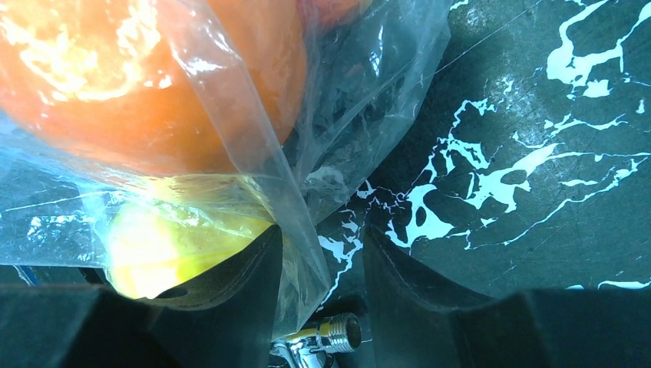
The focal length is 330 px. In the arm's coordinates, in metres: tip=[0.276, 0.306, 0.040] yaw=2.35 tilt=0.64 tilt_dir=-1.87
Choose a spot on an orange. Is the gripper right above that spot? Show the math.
Orange: pixel (98, 93)
Going straight down, the gripper lands at: (336, 212)
Error right in the picture ≈ -0.034 m
Error up in the picture ≈ 0.063 m
Picture right, in the arm's axes = (cos(yaw), sin(yaw)) = (cos(2.35), sin(2.35)) = (-0.703, 0.711)
Picture up, in the arm's axes = (-sin(yaw), cos(yaw)) = (-0.711, -0.703)
Move = error right × picture right + error up × picture up = -0.034 × (-0.703, 0.711) + 0.063 × (-0.711, -0.703) = (-0.021, -0.068) m
Target = tip + move = (0.276, 0.306) + (-0.021, -0.068) = (0.255, 0.238) m
Length of the move = √((-0.021)² + (-0.068)²) = 0.071 m
Lined up (within 0.02 m)? 0.071 ≥ 0.02, so no
